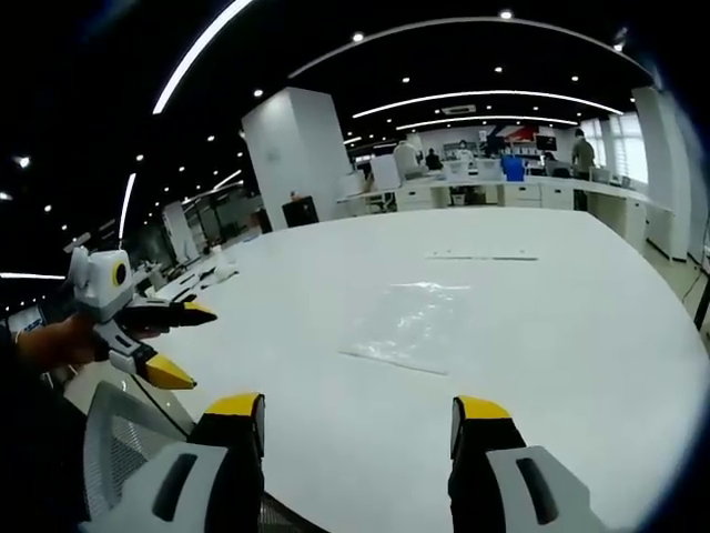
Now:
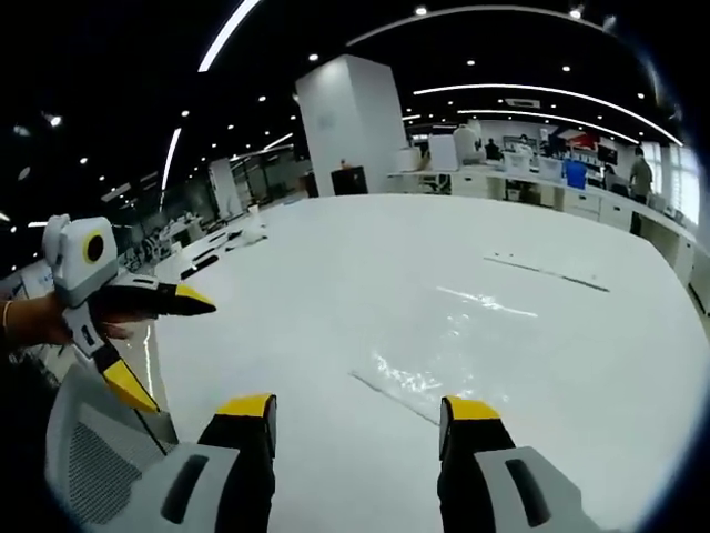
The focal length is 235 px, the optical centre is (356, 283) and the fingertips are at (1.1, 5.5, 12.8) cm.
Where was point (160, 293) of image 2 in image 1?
[171, 309]
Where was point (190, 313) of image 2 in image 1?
[198, 323]
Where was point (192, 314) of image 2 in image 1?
[199, 324]
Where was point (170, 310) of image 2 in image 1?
[181, 322]
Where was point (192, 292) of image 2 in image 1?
[198, 306]
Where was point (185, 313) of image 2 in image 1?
[194, 323]
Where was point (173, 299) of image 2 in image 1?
[183, 312]
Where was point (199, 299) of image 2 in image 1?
[204, 310]
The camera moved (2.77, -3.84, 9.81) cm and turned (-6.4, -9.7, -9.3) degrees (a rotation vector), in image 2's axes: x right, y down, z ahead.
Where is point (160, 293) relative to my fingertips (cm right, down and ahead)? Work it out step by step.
Match in image 1: (171, 309)
Lens distortion: too large to triangulate
Depth ≈ 17.8 cm
Right of the camera ≈ -20.1 cm
Down from the camera ≈ 1.1 cm
Offset = (right, down, depth) - fingertips = (-20.1, 1.1, 17.8) - (1.1, 5.5, 12.8) = (-21.2, -4.4, 5.0) cm
Between the fingers? no
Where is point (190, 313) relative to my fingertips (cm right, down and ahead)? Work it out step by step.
Match in image 1: (198, 323)
Lens distortion: too large to triangulate
Depth ≈ 20.1 cm
Right of the camera ≈ -17.6 cm
Down from the camera ≈ 3.2 cm
Offset = (right, down, depth) - fingertips = (-17.6, 3.2, 20.1) - (1.1, 5.5, 12.8) = (-18.7, -2.3, 7.3) cm
Between the fingers? no
